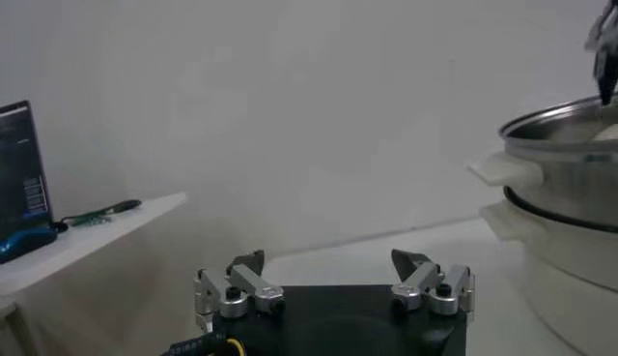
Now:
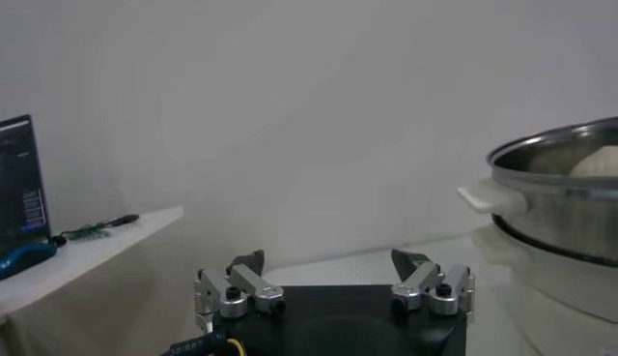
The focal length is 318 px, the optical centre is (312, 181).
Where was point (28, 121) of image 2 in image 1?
[26, 107]
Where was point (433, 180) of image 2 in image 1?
[439, 161]
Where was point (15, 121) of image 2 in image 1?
[14, 107]
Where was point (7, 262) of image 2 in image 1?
[6, 246]
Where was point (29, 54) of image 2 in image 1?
[25, 40]
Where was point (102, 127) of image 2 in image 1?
[102, 113]
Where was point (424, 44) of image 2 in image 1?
[430, 20]
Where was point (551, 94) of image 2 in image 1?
[564, 69]
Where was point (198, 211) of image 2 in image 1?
[201, 197]
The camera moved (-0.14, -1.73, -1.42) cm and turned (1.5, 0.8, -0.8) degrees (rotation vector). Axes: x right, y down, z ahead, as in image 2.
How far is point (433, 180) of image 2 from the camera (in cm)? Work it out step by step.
Same point in image 1: (439, 161)
Lens distortion: small
With the camera's turn undone = (439, 161) rotated by (-1.5, -0.8, 0.8) degrees = (434, 171)
Parallax in y = 171 − 180 = -9 px, too small to triangulate
Estimated depth ≈ 67.2 cm
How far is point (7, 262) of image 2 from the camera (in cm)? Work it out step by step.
Same point in image 1: (6, 246)
Lens distortion: small
With the camera's turn undone = (6, 246) rotated by (-1.5, -0.8, 0.8) degrees = (-5, 251)
Parallax in x = -5 − 7 = -12 px
Pixels from centre = -5 − 312 = -317 px
Depth = (focal length × move right − pixels from centre × move ahead) / parallax = (318 × (-0.14) − (-317) × (-1.42)) / (-12) = (-44.52 − 450.14) / (-12) = -494.66 / (-12) = 41.2 cm
